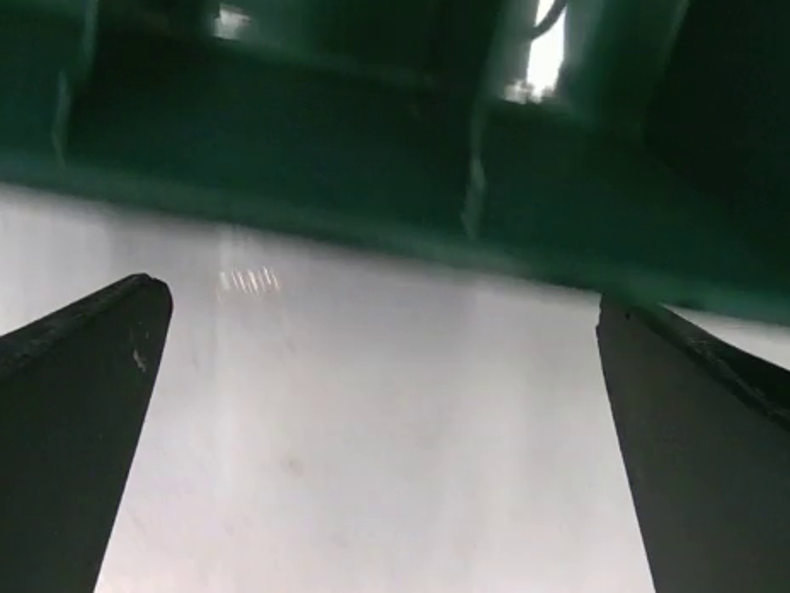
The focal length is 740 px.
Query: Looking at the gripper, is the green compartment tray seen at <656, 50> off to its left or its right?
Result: That's right.
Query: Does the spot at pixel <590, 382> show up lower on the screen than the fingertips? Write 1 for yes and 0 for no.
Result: 1.
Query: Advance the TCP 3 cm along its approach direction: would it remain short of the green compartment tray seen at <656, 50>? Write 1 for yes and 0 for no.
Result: 1
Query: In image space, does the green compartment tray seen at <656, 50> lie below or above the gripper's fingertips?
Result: The green compartment tray seen at <656, 50> appears above the gripper's fingertips in the image.
